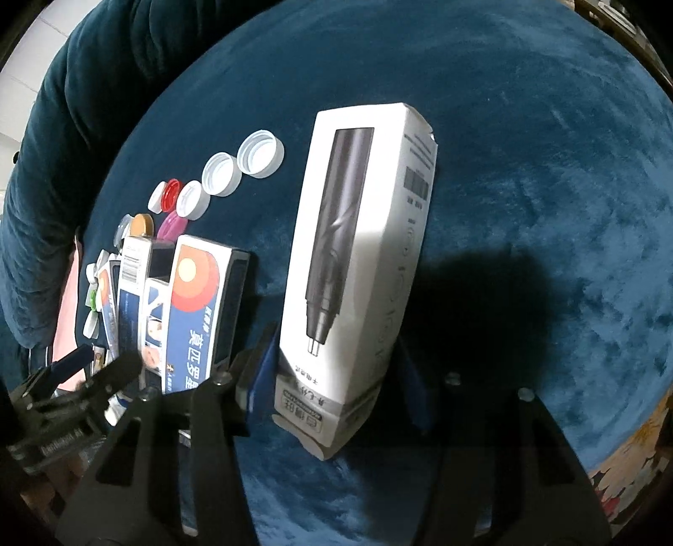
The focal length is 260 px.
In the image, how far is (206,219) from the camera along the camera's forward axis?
0.175m

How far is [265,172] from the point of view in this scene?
0.156m

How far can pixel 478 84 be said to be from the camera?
116 mm

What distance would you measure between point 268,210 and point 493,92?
165mm

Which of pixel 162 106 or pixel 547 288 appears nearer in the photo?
pixel 547 288

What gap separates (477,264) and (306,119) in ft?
0.480

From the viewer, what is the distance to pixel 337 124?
0.087 m

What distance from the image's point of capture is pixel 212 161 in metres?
0.167

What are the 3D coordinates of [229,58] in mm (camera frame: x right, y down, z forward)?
(-153, -307, 261)

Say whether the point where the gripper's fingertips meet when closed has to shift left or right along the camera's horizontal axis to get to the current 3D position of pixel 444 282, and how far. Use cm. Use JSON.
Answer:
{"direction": "right", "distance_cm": 4.8}

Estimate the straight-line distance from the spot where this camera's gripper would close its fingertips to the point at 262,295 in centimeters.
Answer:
5.1

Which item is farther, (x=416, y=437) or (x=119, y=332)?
(x=119, y=332)

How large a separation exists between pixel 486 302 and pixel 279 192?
0.429 ft

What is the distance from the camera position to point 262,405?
0.262ft

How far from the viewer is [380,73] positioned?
0.484ft

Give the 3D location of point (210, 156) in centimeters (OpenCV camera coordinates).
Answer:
(-11.4, -10.3, 20.3)

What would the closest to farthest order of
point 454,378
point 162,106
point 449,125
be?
point 454,378 < point 449,125 < point 162,106

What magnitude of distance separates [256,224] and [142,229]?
147 millimetres

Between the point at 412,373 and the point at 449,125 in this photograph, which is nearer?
the point at 412,373

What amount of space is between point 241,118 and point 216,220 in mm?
107

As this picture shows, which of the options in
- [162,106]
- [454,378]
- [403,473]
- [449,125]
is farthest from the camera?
[162,106]

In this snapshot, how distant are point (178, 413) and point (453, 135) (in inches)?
6.87

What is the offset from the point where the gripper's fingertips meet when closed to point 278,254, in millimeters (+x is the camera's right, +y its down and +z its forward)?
(-33, -45, 17)

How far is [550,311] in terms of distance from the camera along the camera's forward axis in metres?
0.086

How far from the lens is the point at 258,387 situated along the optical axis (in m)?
0.078

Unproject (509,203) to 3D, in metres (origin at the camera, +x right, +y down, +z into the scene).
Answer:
(0.083, -0.031, 0.100)

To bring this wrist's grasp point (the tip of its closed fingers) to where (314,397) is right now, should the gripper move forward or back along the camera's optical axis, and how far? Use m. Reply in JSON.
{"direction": "back", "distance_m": 0.037}
